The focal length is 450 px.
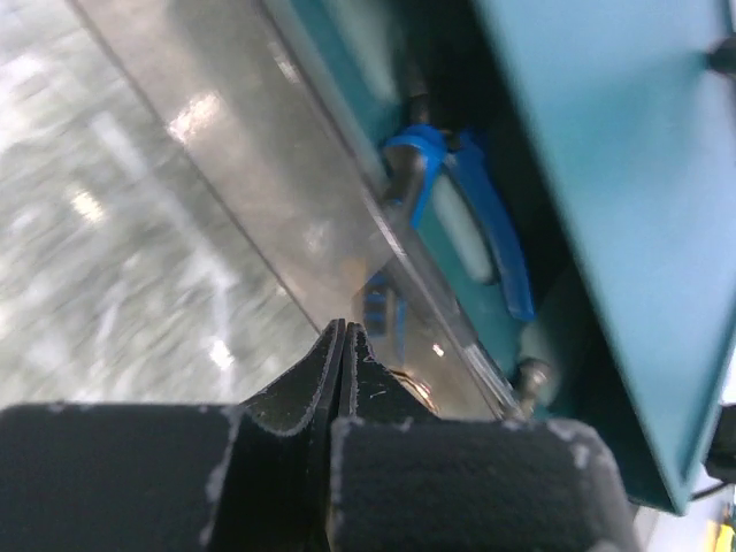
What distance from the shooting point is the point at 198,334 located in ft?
0.77

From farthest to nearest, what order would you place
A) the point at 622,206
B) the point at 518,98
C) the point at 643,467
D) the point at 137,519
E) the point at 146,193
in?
the point at 643,467 → the point at 146,193 → the point at 622,206 → the point at 518,98 → the point at 137,519

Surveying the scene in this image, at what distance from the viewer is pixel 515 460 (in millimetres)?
31

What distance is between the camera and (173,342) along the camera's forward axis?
228 mm

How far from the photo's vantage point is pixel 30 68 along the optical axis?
7.43 inches

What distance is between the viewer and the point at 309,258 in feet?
0.86

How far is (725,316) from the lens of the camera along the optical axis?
0.28 meters

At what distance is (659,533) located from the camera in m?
0.67

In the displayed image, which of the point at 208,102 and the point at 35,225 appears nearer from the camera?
the point at 35,225

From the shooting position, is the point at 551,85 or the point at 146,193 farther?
the point at 146,193

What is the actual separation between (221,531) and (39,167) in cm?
21.5

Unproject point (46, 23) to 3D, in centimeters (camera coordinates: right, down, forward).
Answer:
(-13.7, -11.0, 19.2)

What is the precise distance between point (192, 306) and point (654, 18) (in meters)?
0.26

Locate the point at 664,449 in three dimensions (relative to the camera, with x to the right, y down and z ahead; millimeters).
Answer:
(145, 83, 217)

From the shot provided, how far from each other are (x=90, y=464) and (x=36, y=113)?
217mm

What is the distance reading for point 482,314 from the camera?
9.75 inches

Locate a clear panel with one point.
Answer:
(288,196)

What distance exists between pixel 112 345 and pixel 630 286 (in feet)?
0.77
